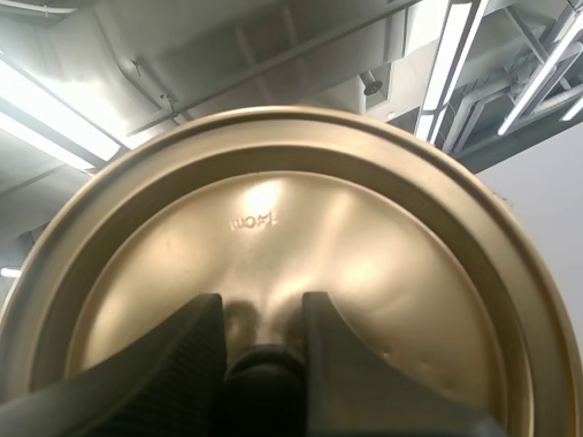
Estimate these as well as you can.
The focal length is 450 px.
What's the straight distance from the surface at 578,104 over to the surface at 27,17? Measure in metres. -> 4.01
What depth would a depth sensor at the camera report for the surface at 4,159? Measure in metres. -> 2.04
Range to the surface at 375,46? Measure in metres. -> 2.26
